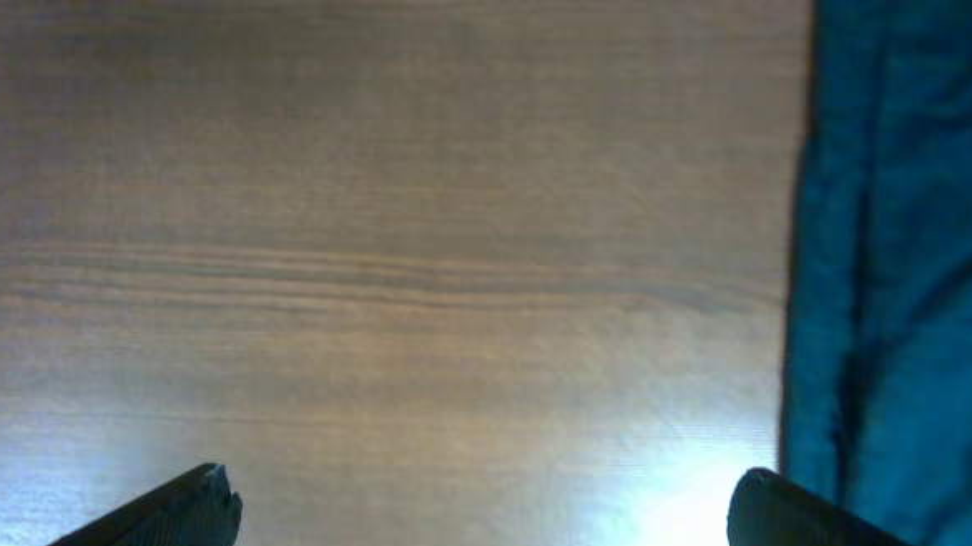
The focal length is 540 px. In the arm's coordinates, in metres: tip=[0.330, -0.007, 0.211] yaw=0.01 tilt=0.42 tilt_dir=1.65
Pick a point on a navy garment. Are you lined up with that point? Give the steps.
Navy garment: at (903, 351)
Where the gripper would land: (495, 355)
Error right in the image ≈ 0.218 m
Error up in the image ≈ 0.005 m
Image right, in the arm's axes = (cos(yaw), sin(yaw)) = (cos(0.01), sin(0.01)) = (1.000, 0.010)
Image up, in the arm's axes = (-sin(yaw), cos(yaw)) = (-0.010, 1.000)
Move = error right × image right + error up × image up = 0.218 × (1.000, 0.010) + 0.005 × (-0.010, 1.000) = (0.218, 0.007) m
Goal = tip + move = (0.330, -0.007) + (0.218, 0.007) = (0.548, 0.000) m
Length of the move = √(0.218² + 0.007²) = 0.218 m
Lined up (within 0.02 m)? 0.218 ≥ 0.02, so no
